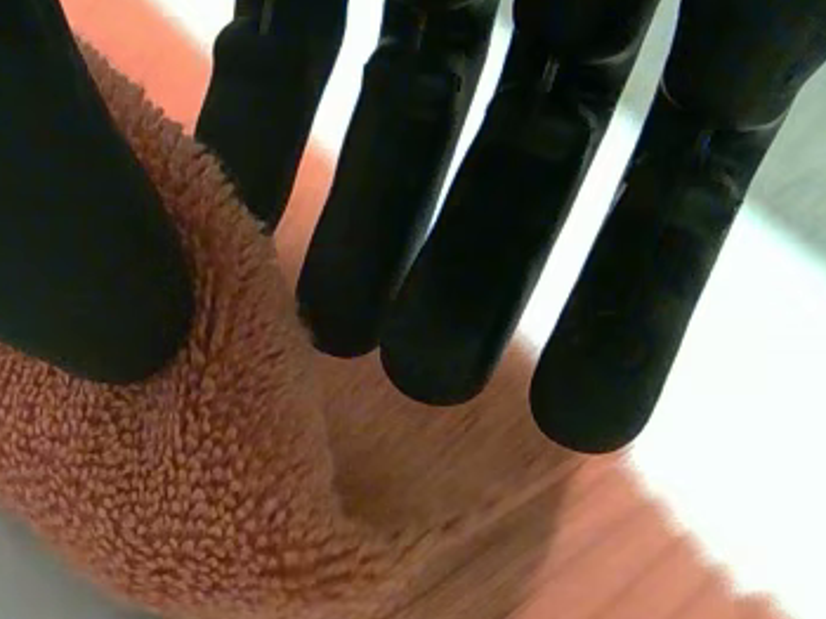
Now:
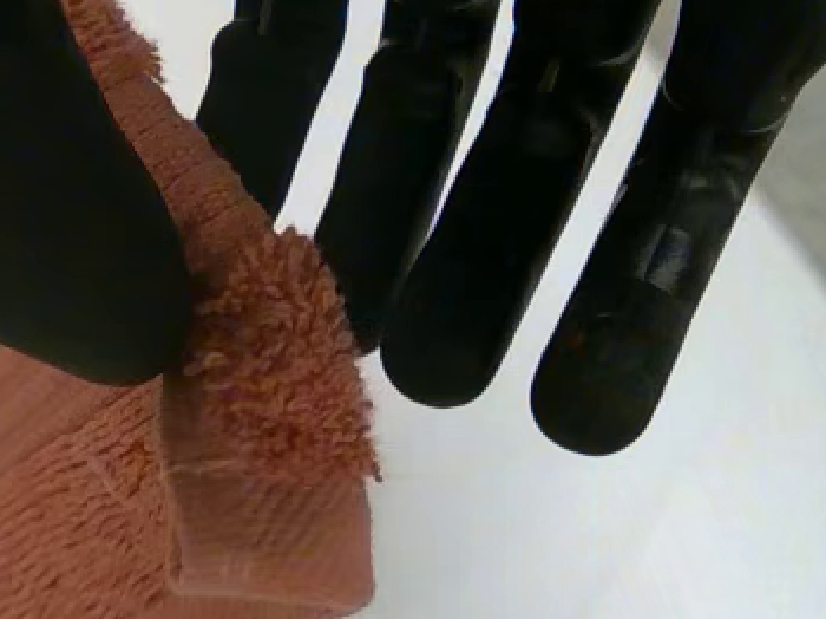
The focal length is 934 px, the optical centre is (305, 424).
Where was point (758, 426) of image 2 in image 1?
out of view
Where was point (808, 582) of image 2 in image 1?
out of view
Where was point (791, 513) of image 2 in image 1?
out of view
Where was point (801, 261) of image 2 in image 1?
out of view
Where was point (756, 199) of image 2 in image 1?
out of view
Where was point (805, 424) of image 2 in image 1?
out of view
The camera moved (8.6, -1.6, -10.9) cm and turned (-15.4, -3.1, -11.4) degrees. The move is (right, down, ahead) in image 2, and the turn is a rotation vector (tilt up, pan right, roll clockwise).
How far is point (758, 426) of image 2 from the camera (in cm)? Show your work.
In image 1: out of view, so can't triangulate
Depth by eye ~ 51.5 cm
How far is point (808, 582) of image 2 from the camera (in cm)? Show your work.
In image 1: out of view, so can't triangulate
Depth by eye ~ 48.2 cm
